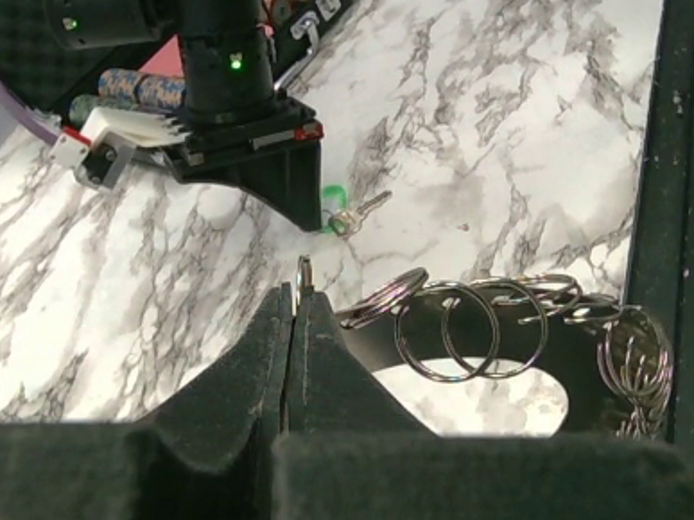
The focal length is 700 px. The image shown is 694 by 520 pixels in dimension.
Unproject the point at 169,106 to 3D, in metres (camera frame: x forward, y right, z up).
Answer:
(0.658, -0.170, 0.146)

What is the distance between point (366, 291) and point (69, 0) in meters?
0.261

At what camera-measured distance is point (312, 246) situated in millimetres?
526

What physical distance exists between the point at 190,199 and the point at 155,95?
0.130m

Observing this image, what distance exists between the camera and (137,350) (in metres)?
0.522

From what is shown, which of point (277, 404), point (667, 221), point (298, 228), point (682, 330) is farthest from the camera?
point (298, 228)

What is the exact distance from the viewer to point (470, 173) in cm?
51.8

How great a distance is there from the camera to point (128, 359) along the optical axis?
519mm

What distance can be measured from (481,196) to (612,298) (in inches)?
4.95

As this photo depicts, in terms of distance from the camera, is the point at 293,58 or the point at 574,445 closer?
the point at 574,445

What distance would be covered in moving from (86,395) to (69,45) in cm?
24.7

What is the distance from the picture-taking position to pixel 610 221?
1.469 feet

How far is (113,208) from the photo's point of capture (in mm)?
651

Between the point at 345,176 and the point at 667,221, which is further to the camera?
the point at 345,176

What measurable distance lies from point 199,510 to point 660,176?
1.539 feet

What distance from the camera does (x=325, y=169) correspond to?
1.900 feet

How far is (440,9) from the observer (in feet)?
2.205

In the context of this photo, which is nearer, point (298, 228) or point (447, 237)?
point (447, 237)

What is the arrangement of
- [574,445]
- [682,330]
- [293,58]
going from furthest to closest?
1. [293,58]
2. [682,330]
3. [574,445]

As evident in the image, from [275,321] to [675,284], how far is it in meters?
0.349

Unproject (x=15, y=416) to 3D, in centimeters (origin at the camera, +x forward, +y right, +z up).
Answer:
(52.2, -24.8, -11.7)

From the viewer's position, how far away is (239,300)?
1.699ft

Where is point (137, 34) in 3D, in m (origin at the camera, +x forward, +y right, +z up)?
(0.414, -0.127, 0.136)
